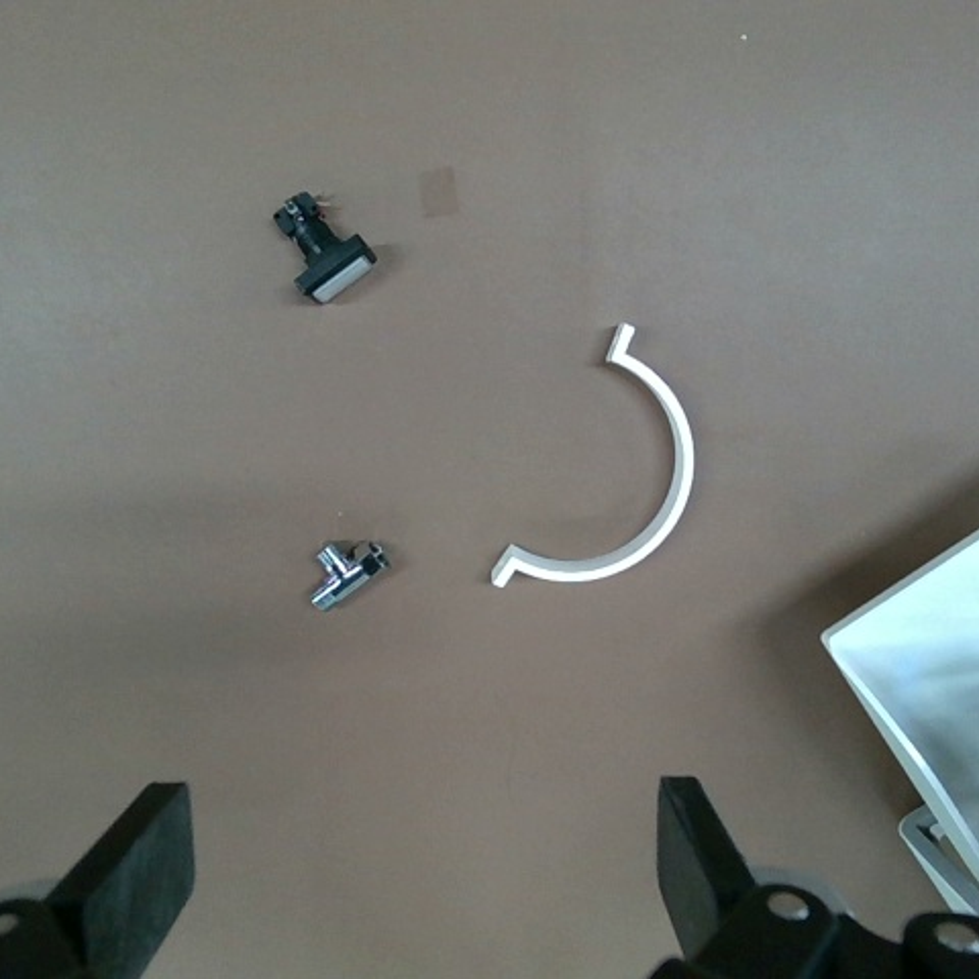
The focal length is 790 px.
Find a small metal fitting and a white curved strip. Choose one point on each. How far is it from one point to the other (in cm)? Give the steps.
Small metal fitting: pixel (347, 574), depth ≈ 53.5 cm
White curved strip: pixel (682, 476), depth ≈ 52.8 cm
Difference in the image plane ≈ 23.4 cm
Depth difference = 53.5 − 52.8 = 0.7 cm
Distance = √(difference in the image plane² + depth difference²) = √(23.4² + 0.7²) = 23.4 cm
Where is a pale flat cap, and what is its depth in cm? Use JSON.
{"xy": [343, 280], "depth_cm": 49.8}
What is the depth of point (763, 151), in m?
0.504
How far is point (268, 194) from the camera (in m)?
0.506
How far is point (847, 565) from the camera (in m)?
0.556
